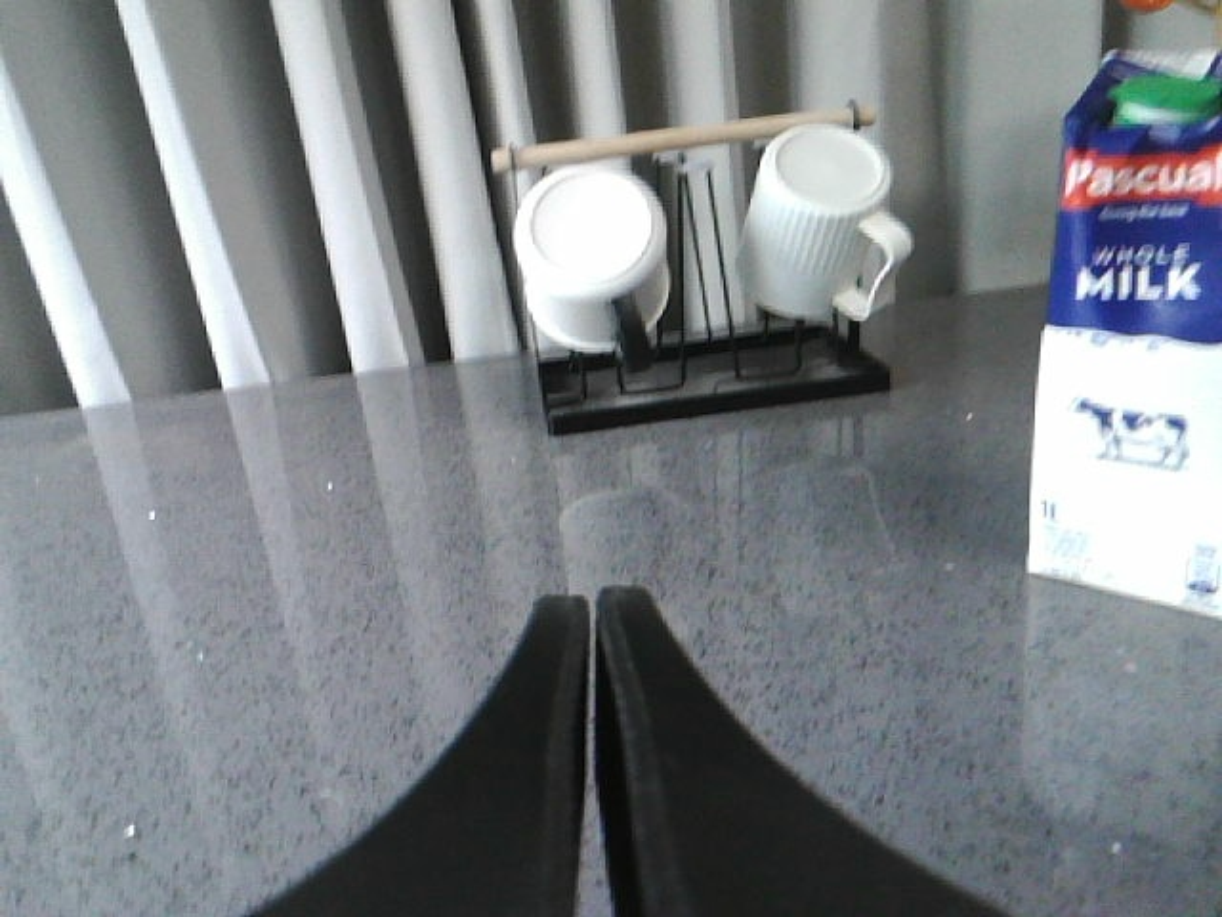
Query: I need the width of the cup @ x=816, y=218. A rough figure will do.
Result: 10 cm
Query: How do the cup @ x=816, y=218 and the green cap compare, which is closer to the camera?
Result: The green cap
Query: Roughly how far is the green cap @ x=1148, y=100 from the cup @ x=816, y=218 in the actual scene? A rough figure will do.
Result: 23 cm
